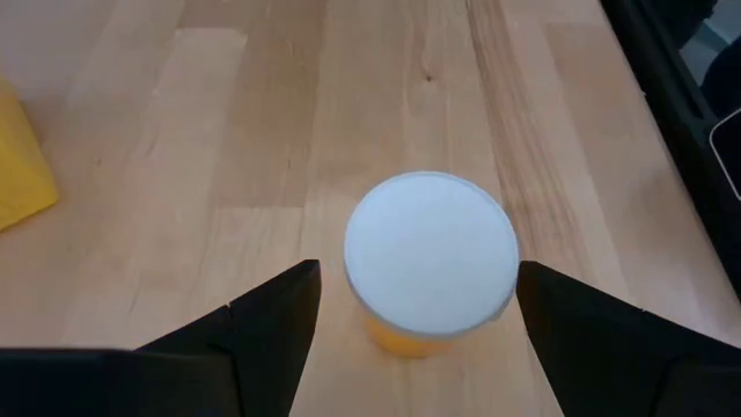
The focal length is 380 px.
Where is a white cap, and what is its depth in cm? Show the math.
Location: (431, 241)
Opposite edges: (344, 254), (518, 254)
Apparent size = 518 − 344 = 174 px
Actual size ≈ 4.2 cm
Distance = focal length × actual size ÷ apparent size = 380 × 4.2 ÷ 174 = 9.2 cm
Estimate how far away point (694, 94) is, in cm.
19.7
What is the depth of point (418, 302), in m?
0.086
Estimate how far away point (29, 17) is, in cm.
24.4
